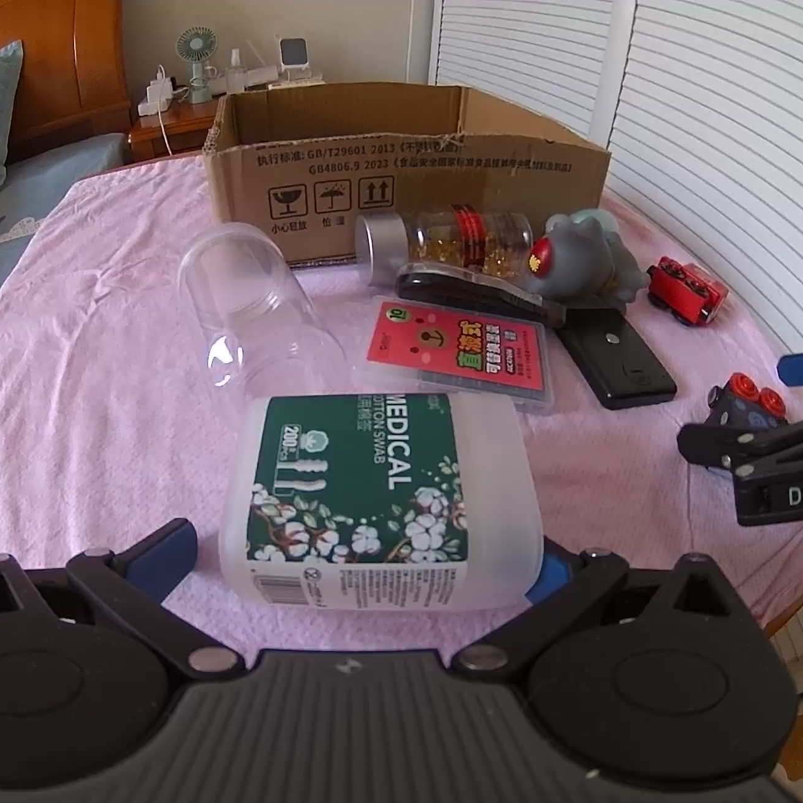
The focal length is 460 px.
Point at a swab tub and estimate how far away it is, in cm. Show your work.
Position in the image: (382, 501)
Edge pixels: (224, 504), (537, 500)
Apparent span = sqrt((537 - 224)^2 + (504 - 500)^2) = 313 px
Actual span ≈ 8.1 cm
Distance = focal length * actual span / apparent span = 460 * 8.1 / 313 = 11.9 cm
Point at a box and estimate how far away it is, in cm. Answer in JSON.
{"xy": [403, 167], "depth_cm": 21.9}
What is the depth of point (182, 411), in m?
0.186
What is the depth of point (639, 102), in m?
0.441
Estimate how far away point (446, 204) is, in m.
0.224
